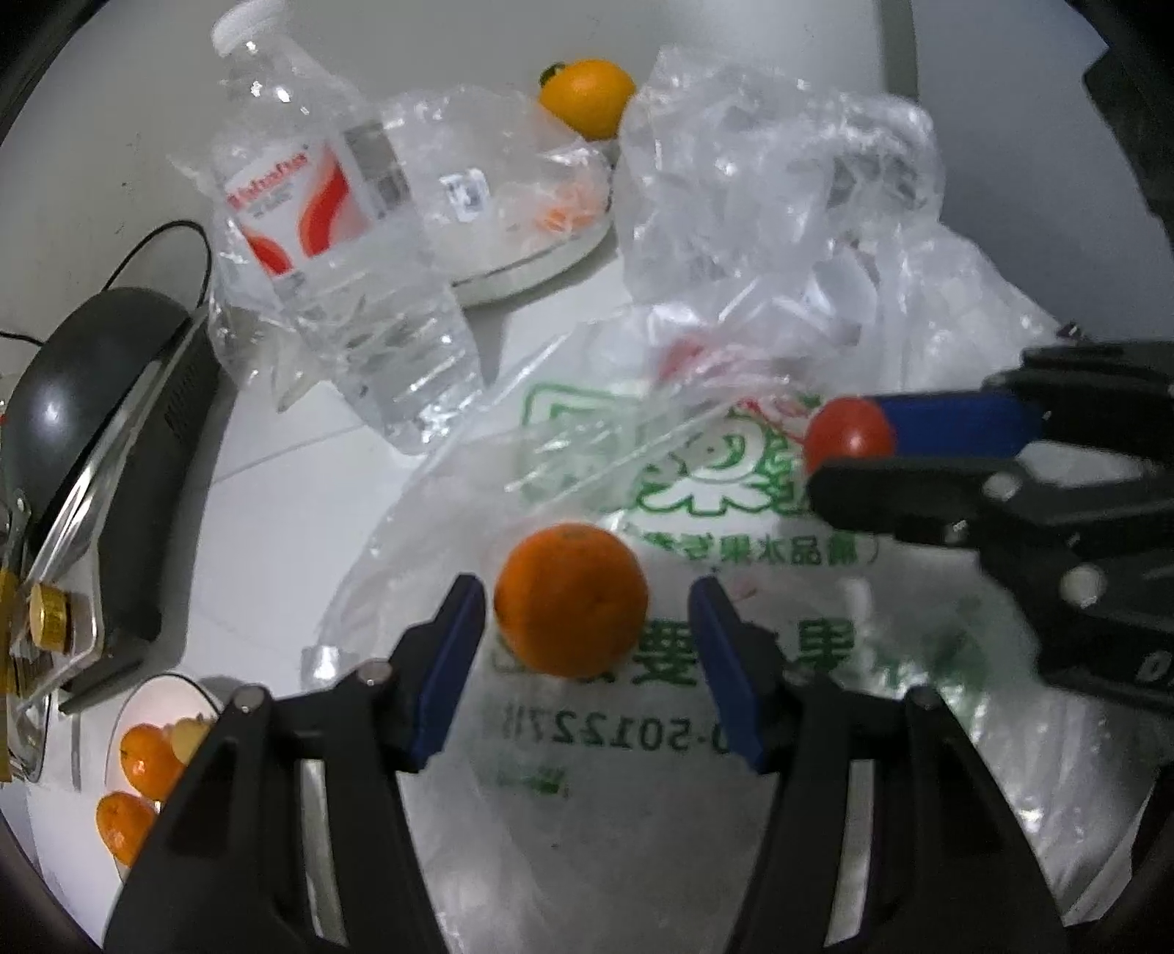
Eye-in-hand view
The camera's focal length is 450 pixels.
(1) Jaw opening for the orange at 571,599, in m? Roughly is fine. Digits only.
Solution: 0.04
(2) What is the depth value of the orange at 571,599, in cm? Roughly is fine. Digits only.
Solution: 11
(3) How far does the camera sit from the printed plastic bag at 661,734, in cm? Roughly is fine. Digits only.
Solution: 12
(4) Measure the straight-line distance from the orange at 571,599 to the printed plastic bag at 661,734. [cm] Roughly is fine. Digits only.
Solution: 5
